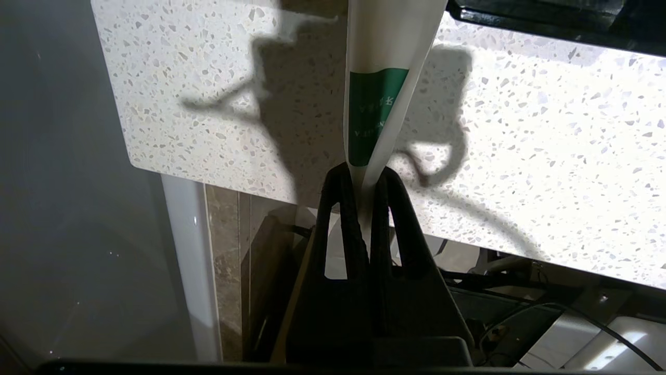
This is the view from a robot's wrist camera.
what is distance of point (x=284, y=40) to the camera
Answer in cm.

Around 18.6 cm.

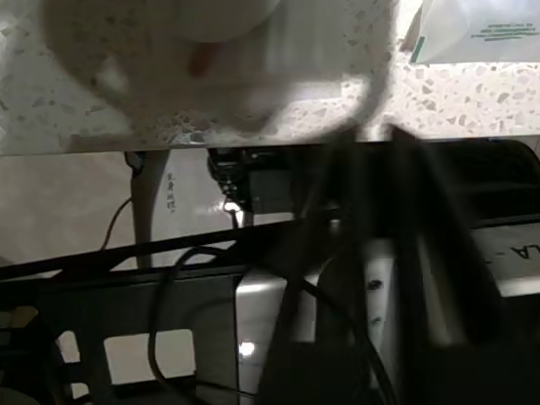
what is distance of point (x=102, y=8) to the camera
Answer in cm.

Around 21.3 cm.

